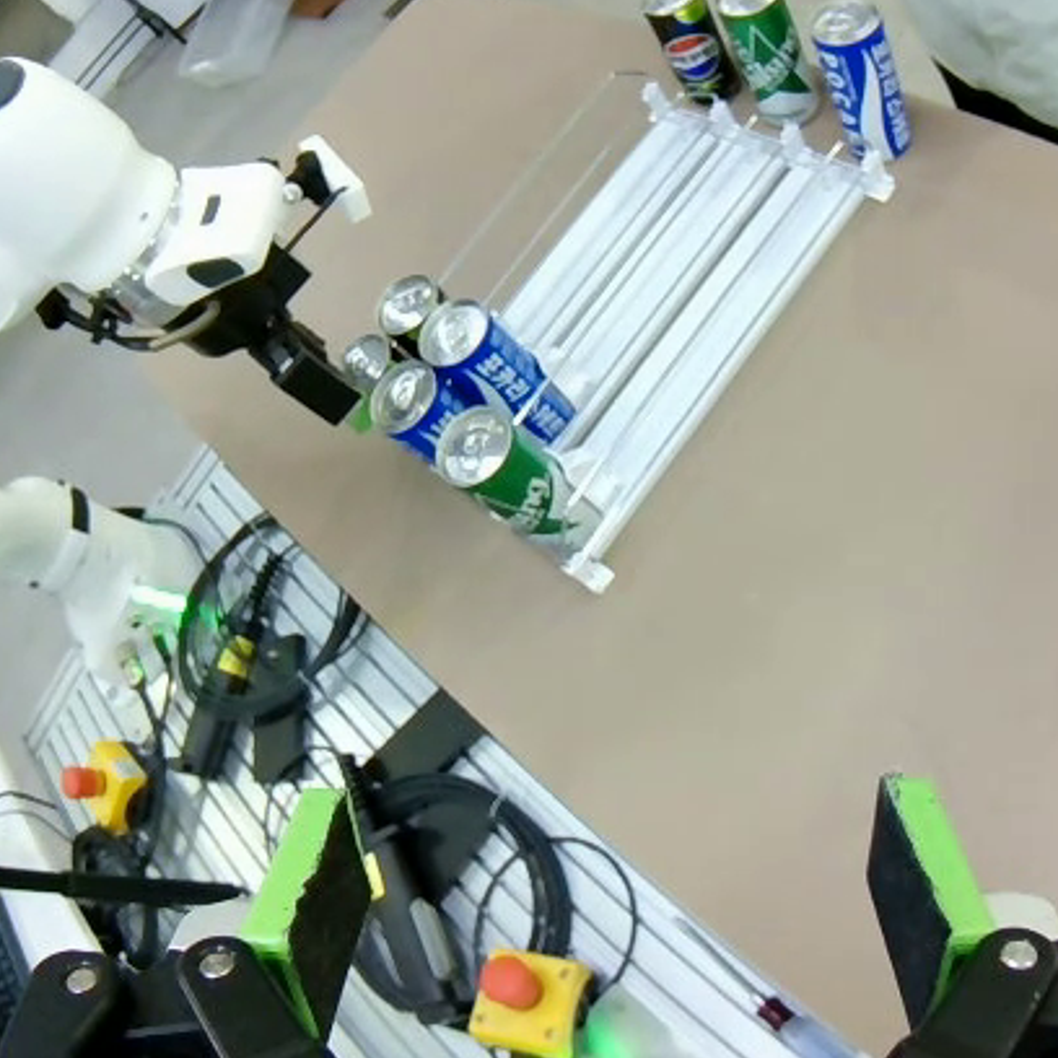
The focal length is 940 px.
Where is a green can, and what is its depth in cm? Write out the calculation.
Position in the image: (488, 457)
Opposite edges: (490, 509), (544, 450)
Apparent size = sqrt((544 - 490)^2 + (509 - 450)^2) = 80 px
Real size: about 4.9 cm
Distance from the camera = focal length * real size / apparent size = 940 * 4.9 / 80 = 57.6 cm
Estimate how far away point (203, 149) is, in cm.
286.4
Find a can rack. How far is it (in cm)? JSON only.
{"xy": [672, 273], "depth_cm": 71.8}
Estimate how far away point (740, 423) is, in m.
0.655
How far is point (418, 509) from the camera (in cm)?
73.9
